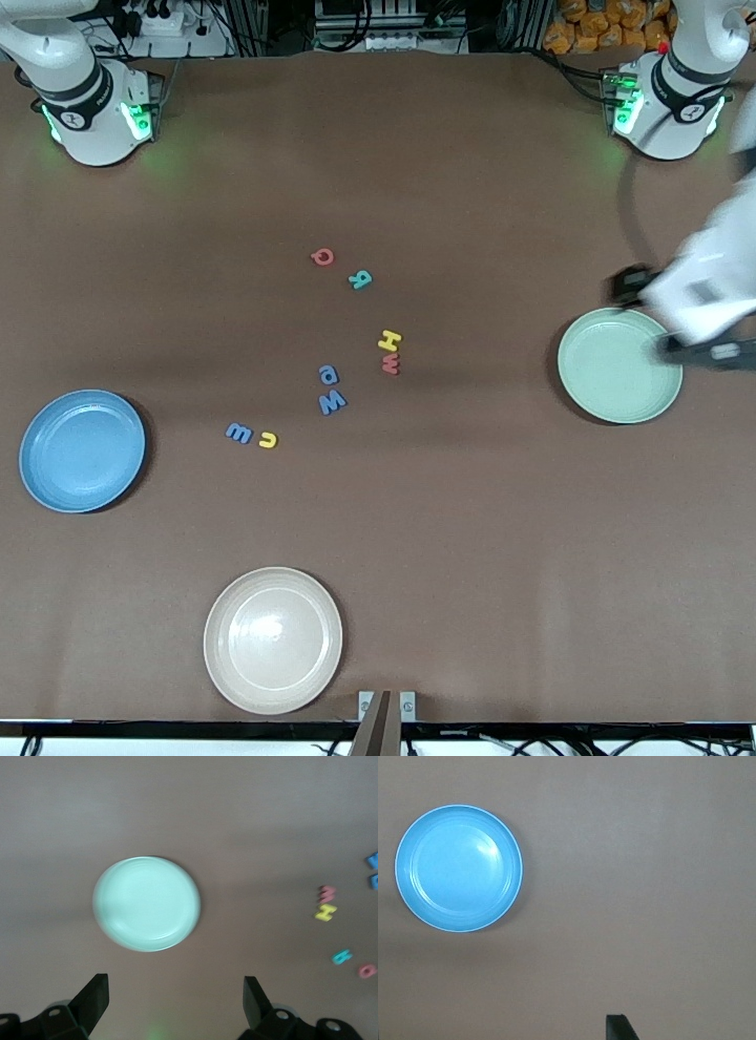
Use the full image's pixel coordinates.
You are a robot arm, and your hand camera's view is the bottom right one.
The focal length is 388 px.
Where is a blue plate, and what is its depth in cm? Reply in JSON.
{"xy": [459, 868], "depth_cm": 61.8}
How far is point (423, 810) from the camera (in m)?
0.618
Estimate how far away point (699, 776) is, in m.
0.607
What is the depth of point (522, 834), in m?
0.618
